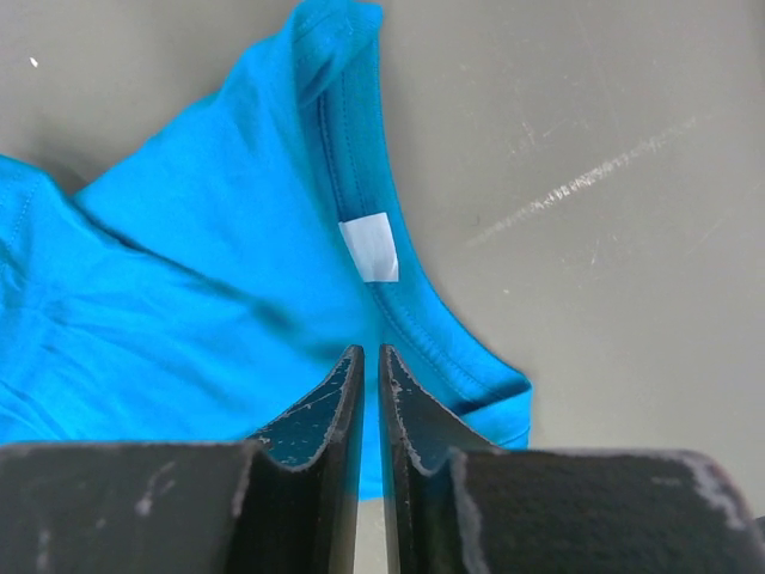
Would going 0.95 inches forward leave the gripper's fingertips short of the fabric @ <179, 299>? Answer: yes
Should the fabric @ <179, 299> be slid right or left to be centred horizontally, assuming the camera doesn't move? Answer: right
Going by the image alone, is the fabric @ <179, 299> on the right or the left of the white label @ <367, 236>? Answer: left
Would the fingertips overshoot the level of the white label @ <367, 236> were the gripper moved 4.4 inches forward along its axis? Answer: yes
